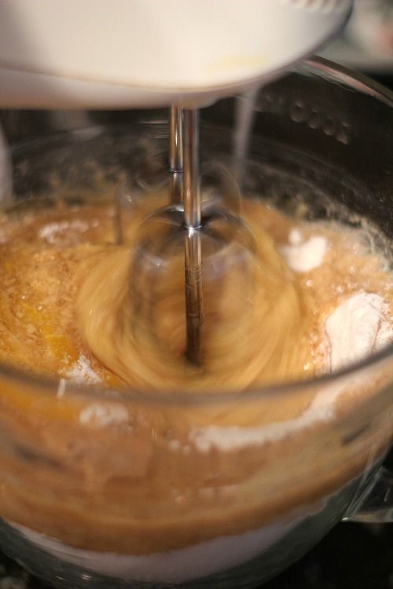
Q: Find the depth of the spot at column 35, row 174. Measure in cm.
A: 72.2 cm
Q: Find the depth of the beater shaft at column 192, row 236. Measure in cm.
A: 59.4 cm
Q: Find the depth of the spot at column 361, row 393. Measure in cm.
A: 49.0 cm
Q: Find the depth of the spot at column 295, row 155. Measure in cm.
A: 71.1 cm
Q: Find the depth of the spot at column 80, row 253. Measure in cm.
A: 69.2 cm
